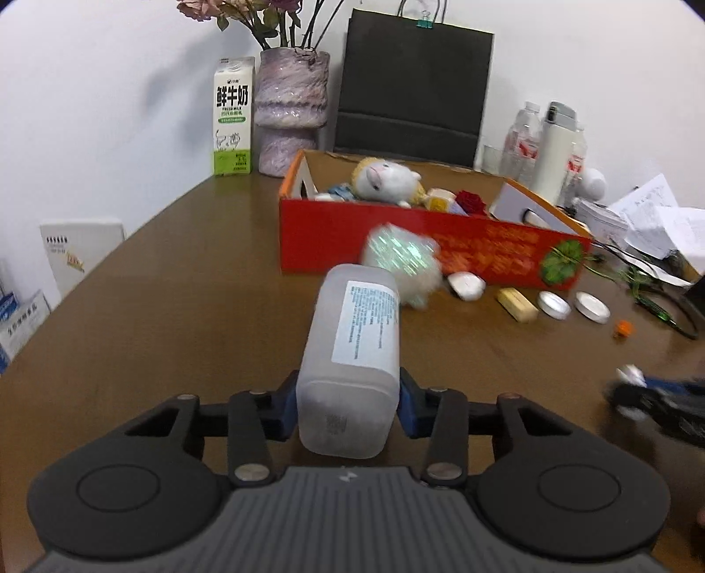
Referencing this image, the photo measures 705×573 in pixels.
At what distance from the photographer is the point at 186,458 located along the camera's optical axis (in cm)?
5.8

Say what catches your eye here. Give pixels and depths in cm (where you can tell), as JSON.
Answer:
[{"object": "milk carton", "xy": [234, 119], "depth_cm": 50.6}, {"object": "translucent white bottle", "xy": [354, 348], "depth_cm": 12.4}, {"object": "red cardboard box", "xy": [444, 245]}]

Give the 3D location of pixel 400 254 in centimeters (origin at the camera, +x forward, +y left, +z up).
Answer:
(22.9, -3.6, 2.8)

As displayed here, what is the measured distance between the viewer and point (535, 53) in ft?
1.538

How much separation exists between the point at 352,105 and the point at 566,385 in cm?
50.3

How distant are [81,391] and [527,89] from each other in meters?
0.828

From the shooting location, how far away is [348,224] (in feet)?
0.849

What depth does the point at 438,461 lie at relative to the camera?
6.4cm

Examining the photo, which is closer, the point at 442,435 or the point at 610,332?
the point at 442,435

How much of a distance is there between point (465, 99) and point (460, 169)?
0.147 m

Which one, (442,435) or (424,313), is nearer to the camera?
(442,435)

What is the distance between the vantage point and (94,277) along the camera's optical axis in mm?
257

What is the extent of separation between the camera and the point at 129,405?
15.5 cm

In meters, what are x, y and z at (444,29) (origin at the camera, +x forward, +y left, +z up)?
(0.404, -0.161, 0.448)

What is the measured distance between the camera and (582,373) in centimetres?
21.0

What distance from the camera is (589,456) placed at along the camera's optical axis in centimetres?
5.2

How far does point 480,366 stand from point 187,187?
2.377 feet

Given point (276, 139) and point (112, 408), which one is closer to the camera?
point (112, 408)
